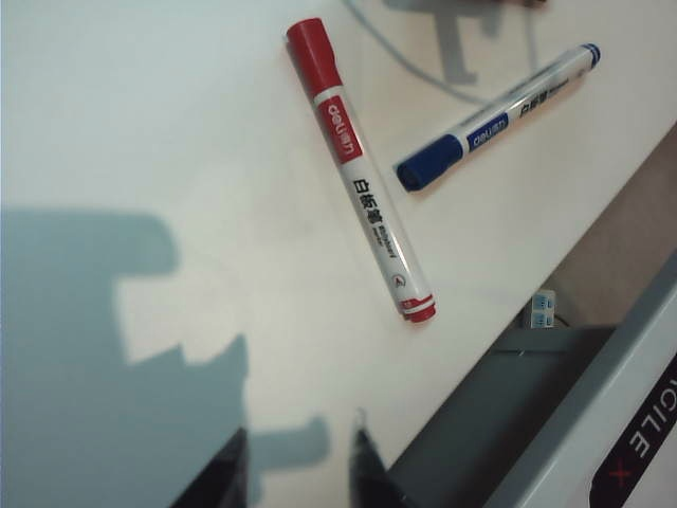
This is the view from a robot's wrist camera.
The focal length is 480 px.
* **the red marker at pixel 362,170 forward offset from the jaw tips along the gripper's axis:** 141 mm
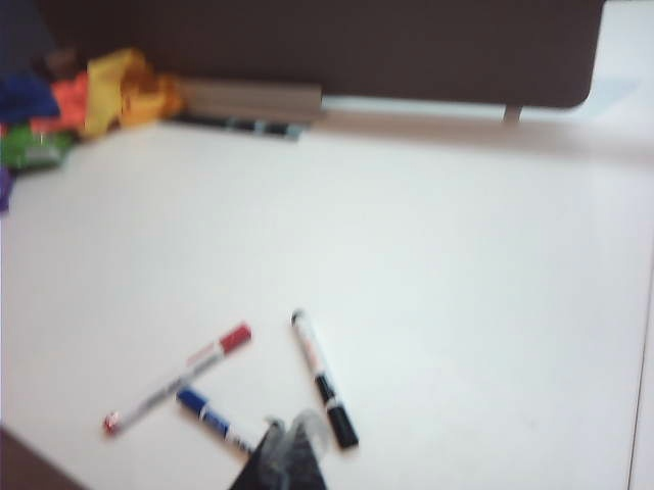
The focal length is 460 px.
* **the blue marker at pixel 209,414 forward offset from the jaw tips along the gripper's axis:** 184 mm
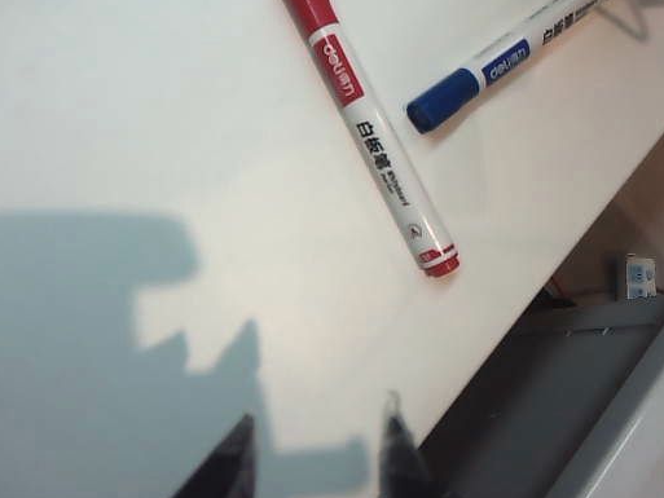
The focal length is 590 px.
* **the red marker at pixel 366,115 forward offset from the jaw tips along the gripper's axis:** 163 mm
